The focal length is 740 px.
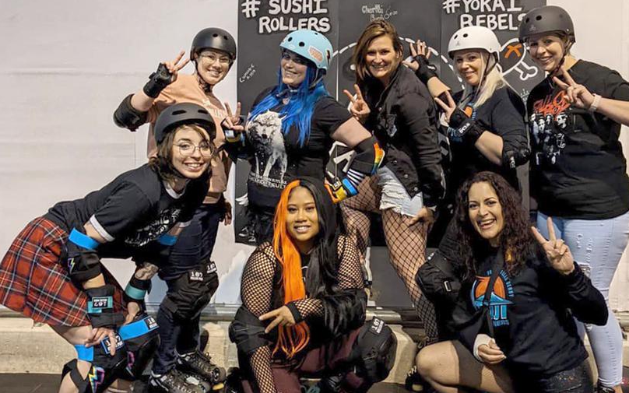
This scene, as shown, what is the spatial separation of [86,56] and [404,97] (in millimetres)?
2041

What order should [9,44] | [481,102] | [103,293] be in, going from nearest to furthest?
1. [103,293]
2. [481,102]
3. [9,44]

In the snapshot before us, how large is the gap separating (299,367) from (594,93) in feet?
6.09

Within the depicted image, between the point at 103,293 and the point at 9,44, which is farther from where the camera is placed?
the point at 9,44

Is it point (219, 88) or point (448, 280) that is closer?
point (448, 280)

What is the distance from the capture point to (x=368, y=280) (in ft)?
14.5

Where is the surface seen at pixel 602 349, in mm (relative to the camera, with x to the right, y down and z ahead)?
(1343, 710, 3428)

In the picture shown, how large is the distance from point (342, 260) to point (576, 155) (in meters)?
1.20

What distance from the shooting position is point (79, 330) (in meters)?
3.19

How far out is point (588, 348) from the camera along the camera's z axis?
4.15 m

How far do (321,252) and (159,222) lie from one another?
74 centimetres

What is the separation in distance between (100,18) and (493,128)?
2470mm

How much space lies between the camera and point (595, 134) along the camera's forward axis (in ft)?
11.2

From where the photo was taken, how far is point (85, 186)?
4.58 meters

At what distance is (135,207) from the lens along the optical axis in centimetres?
308

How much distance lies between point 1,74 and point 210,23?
131cm

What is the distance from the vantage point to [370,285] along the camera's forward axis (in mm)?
4435

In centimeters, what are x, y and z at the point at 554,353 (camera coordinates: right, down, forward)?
(99, 65, 305)

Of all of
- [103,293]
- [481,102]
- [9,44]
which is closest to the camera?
[103,293]

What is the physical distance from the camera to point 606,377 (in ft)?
11.4

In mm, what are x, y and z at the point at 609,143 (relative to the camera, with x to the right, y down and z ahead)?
(1388, -249, 3455)

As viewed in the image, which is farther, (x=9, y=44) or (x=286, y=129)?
(x=9, y=44)

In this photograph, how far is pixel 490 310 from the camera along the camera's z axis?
3.14 m
